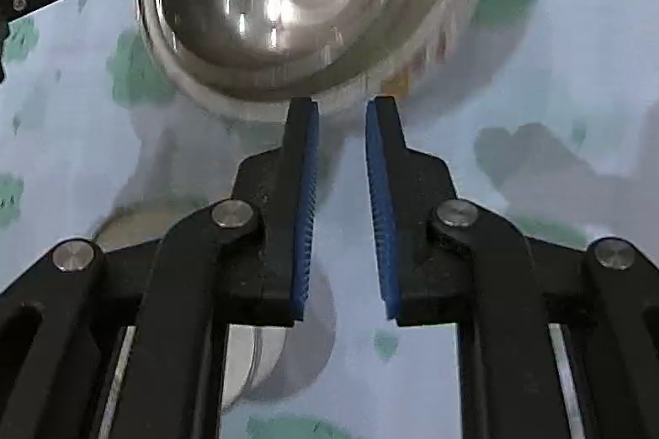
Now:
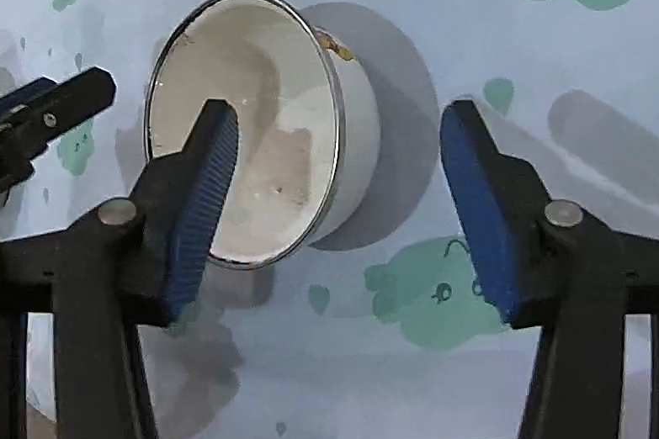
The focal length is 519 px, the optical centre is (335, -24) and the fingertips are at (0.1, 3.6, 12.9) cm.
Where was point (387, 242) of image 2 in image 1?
[272, 406]
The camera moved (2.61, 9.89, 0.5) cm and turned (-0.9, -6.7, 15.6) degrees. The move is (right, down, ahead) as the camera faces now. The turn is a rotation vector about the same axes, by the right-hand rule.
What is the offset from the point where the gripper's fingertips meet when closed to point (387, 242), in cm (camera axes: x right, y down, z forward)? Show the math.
In image 1: (272, 406)
Lens distortion: too large to triangulate
Estimated depth ≈ 17.9 cm
Right of the camera ≈ 2.0 cm
Down from the camera ≈ 10.2 cm
From the fingertips = (right, down, depth) - fingertips = (2.0, 10.2, 17.9) - (0.1, 3.6, 12.9) = (1.9, 6.6, 5.0) cm
If I closed now, would that point be between the fingertips? no
